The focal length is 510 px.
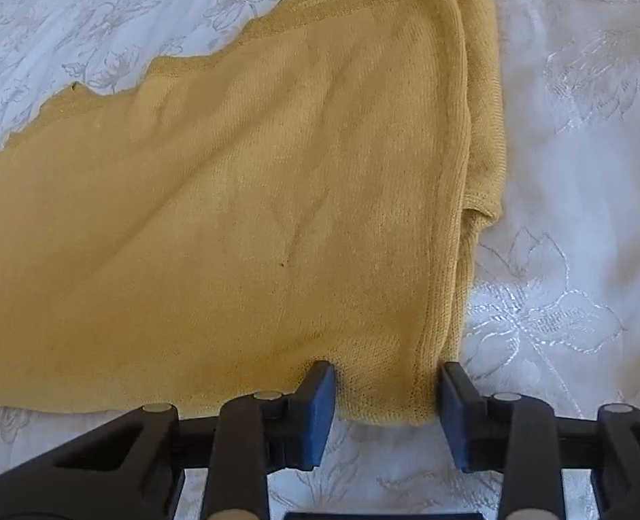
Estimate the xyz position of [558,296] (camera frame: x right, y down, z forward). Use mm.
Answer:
(80, 12, 157)

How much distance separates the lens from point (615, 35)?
0.19 meters

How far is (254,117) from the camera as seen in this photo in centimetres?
25.0

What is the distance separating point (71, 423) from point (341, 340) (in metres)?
0.15

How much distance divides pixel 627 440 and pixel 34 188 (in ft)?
1.27

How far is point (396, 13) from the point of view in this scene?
0.811 ft

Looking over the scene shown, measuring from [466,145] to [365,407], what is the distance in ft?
0.35

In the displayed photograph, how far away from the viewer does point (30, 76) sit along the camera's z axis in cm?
47.4

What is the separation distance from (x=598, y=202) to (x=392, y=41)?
0.13 m

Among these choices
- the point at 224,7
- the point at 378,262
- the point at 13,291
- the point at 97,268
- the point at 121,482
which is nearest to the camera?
the point at 121,482

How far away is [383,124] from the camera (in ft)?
0.70

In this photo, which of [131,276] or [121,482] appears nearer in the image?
[121,482]

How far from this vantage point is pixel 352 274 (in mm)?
189

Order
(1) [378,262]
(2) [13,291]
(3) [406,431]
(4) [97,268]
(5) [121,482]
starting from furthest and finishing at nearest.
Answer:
1. (2) [13,291]
2. (4) [97,268]
3. (1) [378,262]
4. (3) [406,431]
5. (5) [121,482]

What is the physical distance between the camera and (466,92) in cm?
20.4

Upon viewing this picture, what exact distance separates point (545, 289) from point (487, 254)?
0.03 meters

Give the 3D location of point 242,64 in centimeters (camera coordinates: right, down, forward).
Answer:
(-4.7, -11.2, 27.6)

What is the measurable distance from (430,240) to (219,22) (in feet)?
0.82

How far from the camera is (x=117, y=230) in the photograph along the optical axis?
26.2cm

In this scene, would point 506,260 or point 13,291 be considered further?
point 13,291

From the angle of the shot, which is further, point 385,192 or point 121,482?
point 385,192

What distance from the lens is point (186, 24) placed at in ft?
1.16

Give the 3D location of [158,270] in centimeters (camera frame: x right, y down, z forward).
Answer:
(-7.8, 0.5, 23.5)
